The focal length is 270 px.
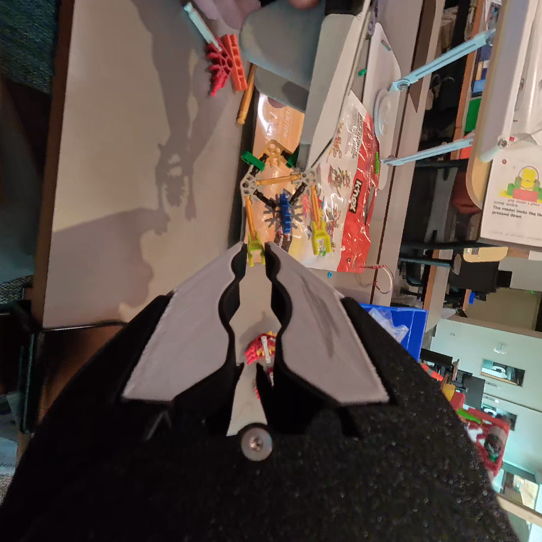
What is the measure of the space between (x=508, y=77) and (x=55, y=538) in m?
0.520

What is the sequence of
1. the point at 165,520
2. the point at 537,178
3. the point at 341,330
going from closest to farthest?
the point at 165,520, the point at 341,330, the point at 537,178

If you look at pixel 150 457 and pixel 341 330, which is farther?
pixel 341 330

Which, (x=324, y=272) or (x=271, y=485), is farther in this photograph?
(x=324, y=272)

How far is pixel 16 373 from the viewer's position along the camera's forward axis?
0.164 metres

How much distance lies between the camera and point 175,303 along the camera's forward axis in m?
0.090

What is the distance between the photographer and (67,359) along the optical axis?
0.498ft

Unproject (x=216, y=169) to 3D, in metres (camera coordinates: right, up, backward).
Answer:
(-0.048, 0.086, -0.226)

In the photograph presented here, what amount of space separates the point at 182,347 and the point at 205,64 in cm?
22.4

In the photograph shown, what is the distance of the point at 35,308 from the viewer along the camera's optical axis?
154 millimetres

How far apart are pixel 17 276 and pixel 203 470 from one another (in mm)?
280

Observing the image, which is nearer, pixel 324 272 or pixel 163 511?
pixel 163 511

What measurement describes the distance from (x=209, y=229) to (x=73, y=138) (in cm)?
10.8

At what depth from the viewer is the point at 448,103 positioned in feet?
5.576

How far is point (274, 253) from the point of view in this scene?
0.122 metres

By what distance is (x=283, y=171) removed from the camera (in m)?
0.269

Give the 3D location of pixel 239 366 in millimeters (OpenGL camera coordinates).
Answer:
(-35, -101, -280)

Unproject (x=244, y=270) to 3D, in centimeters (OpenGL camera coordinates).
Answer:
(-1.3, 0.0, -12.2)

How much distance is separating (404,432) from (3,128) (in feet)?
0.978

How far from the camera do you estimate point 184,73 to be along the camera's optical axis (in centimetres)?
19.2

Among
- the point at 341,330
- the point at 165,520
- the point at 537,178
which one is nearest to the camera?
the point at 165,520

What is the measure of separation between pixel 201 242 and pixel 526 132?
1.367 ft

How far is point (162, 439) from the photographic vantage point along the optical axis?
0.167 ft
